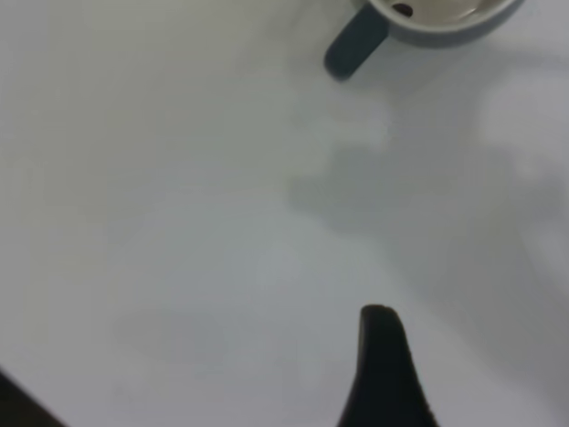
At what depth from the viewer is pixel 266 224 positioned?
385 mm

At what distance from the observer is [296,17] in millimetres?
347

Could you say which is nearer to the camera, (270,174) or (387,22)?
(387,22)

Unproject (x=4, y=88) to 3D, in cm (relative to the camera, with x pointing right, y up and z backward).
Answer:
(-20.0, 9.0, -40.6)

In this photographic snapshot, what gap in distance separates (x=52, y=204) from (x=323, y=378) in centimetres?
23.9

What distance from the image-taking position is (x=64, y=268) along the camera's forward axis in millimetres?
436

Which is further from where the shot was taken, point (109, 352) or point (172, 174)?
point (109, 352)

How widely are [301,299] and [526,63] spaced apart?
0.205 meters

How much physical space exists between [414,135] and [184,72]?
0.155 metres

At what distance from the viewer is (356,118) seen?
352mm

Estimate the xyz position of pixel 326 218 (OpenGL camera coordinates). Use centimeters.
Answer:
(2.8, -0.3, -37.3)

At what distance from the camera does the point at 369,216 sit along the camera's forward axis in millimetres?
366

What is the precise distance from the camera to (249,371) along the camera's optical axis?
0.419 meters

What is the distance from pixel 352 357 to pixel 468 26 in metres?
0.228

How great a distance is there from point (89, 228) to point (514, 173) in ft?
0.974

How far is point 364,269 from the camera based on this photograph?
0.376 meters

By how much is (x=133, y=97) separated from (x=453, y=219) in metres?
0.228

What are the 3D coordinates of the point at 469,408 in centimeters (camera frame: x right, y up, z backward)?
(12.7, -13.3, -38.4)

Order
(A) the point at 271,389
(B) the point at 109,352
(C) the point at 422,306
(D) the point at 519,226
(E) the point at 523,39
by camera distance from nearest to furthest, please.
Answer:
(E) the point at 523,39
(D) the point at 519,226
(C) the point at 422,306
(A) the point at 271,389
(B) the point at 109,352

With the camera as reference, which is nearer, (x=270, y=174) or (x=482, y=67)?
(x=482, y=67)

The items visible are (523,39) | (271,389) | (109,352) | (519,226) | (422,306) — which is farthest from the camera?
(109,352)

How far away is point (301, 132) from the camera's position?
1.191ft

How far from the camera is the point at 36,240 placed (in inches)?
17.14
